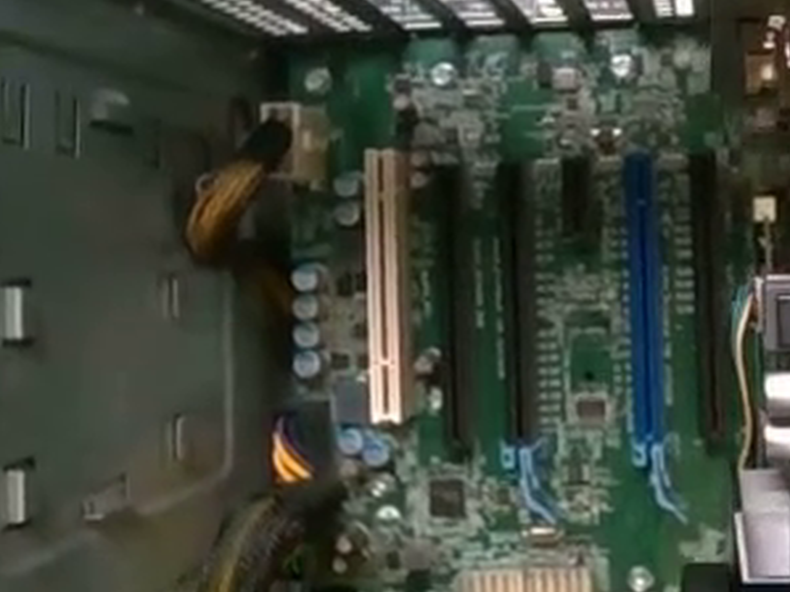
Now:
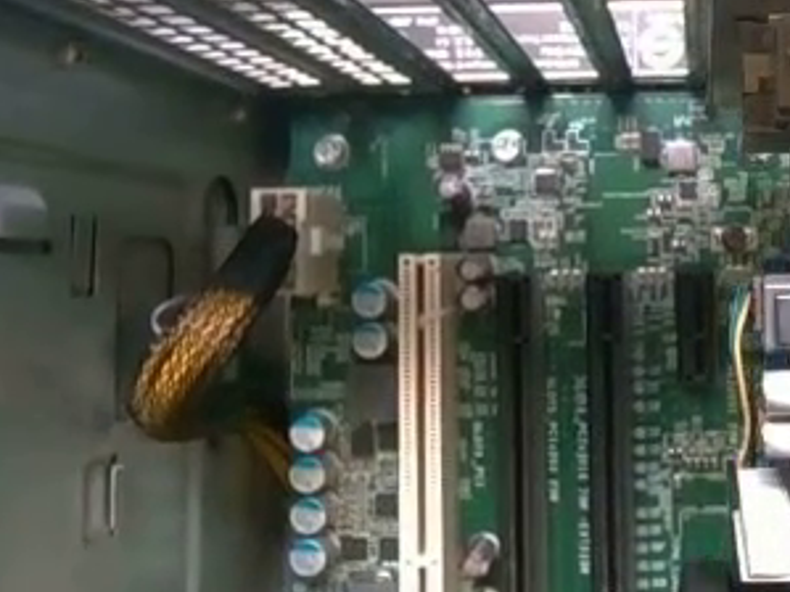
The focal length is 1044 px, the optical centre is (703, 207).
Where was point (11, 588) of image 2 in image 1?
[117, 337]
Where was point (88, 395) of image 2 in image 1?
[159, 231]
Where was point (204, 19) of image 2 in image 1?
out of view
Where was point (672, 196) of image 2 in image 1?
[561, 108]
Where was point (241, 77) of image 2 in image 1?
[252, 27]
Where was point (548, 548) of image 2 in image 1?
[475, 361]
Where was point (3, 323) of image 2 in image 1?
[108, 175]
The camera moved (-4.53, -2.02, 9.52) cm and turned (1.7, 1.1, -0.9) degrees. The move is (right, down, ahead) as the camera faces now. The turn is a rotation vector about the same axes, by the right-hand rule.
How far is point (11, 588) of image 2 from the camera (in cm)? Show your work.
Match in image 1: (117, 337)
Lens distortion: too large to triangulate
Depth by eye ~ 15.6 cm
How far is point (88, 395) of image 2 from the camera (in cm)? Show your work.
Match in image 1: (159, 231)
Lens distortion: small
Corrected for the turn = (159, 231) rotated by (-1.7, -1.1, 0.9) degrees = (132, 254)
Shift in y = 254 - 395 = -141 px
Pixels from centre = 254 - 207 = 47 px
Depth = (focal length * move down - pixels from centre * move ahead) / shift = (1044 * (-2.02) - 47 * 9.52) / (-141) = (-2108.88 - 447.44) / (-141) = -2556.32 / (-141) = 18.1 cm
